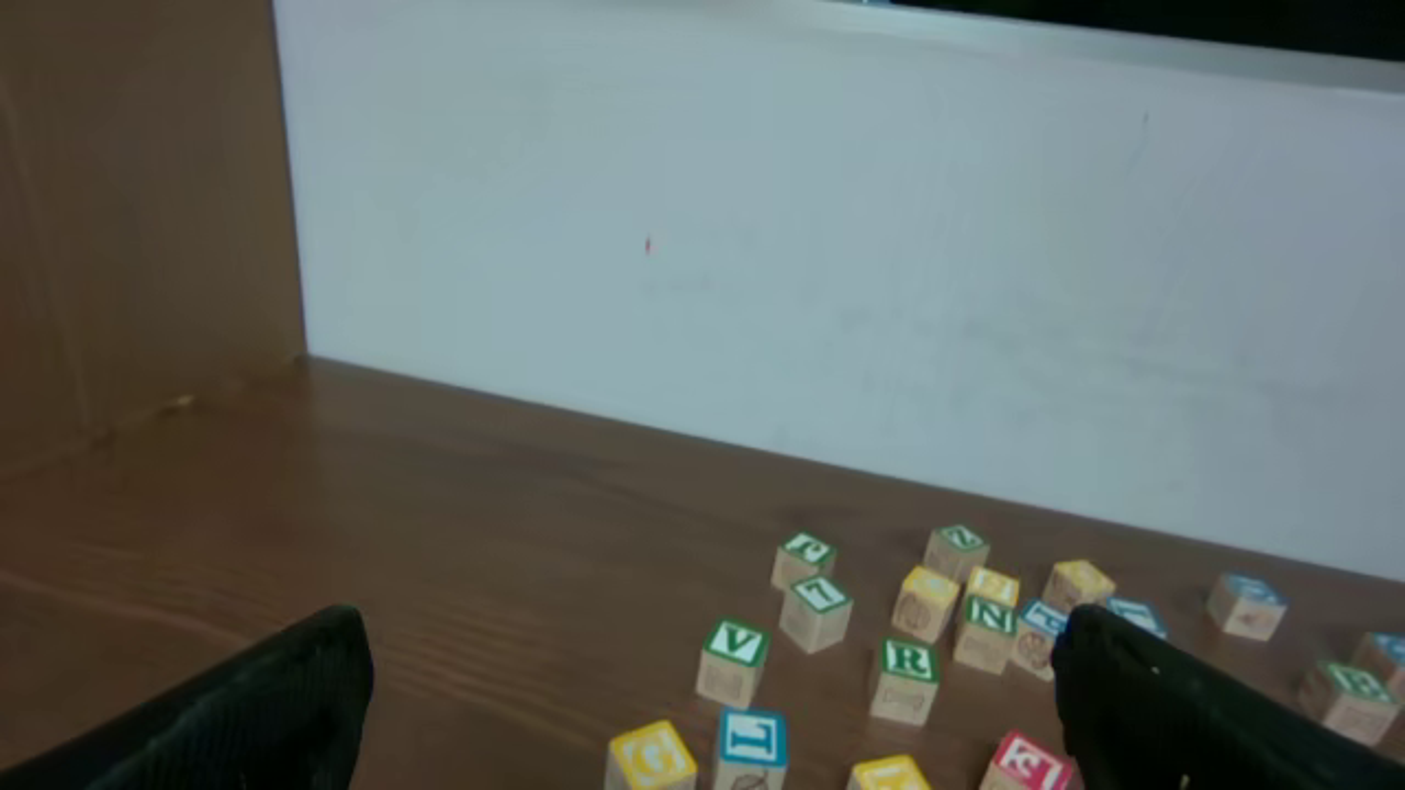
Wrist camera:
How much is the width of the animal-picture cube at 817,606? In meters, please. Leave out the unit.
0.042

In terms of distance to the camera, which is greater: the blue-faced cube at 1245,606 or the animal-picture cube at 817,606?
blue-faced cube

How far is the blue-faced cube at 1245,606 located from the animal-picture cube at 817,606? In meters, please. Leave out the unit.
0.310

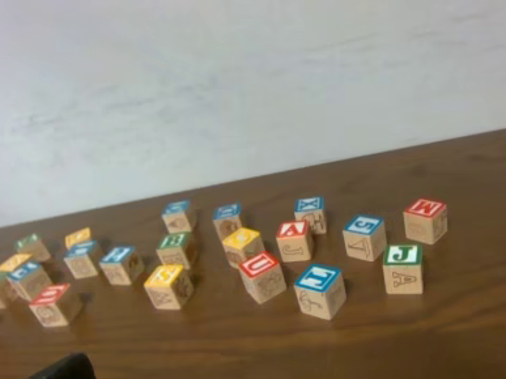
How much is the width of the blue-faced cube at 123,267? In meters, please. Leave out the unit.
0.041

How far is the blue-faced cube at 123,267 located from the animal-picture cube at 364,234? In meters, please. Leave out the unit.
0.253

